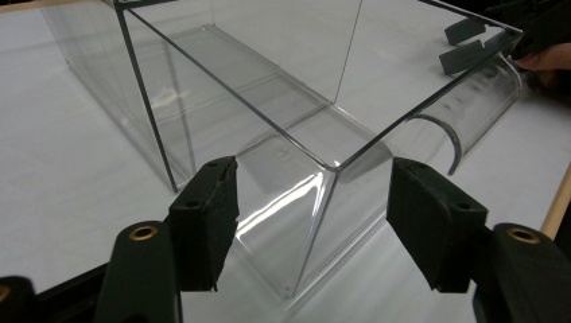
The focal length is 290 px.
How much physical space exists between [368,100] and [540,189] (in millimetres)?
145

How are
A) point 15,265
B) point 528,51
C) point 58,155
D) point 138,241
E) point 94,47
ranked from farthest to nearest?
point 528,51
point 58,155
point 94,47
point 15,265
point 138,241

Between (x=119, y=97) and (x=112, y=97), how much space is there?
0.02 m

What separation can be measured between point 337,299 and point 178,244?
0.11 metres

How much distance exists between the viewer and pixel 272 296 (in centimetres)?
14.7

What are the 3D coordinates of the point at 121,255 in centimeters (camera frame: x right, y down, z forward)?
(-3.3, 1.9, 5.9)

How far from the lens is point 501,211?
0.20 meters

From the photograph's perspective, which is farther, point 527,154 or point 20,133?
point 527,154

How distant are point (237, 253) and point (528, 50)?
314mm

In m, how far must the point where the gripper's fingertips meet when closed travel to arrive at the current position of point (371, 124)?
0.15

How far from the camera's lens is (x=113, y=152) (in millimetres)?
200

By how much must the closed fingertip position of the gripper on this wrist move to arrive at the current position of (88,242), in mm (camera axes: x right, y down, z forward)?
(-116, 36, 43)

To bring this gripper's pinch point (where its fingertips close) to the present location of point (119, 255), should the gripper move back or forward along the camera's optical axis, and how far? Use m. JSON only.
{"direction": "back", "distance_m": 0.055}

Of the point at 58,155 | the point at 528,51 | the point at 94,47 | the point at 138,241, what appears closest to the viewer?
the point at 138,241

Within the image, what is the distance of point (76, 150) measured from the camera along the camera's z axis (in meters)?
0.20

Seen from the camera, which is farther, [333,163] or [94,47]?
[333,163]

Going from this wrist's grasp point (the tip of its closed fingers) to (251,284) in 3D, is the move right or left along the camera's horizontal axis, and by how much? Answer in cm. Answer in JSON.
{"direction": "left", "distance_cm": 2.7}

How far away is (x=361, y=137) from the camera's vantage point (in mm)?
236

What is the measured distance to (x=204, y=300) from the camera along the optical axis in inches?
5.62

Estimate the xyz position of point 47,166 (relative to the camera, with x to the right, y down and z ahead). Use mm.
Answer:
(-154, 3, 188)

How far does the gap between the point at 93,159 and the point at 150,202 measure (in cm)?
5.7

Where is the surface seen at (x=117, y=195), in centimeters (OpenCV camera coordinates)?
(-10.3, 2.1, 17.8)

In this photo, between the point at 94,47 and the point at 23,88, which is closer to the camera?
the point at 94,47

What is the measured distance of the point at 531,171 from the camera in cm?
23.0

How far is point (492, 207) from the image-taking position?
0.658 feet

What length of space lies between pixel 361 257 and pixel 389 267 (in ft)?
0.05

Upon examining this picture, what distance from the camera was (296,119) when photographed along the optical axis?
243 mm
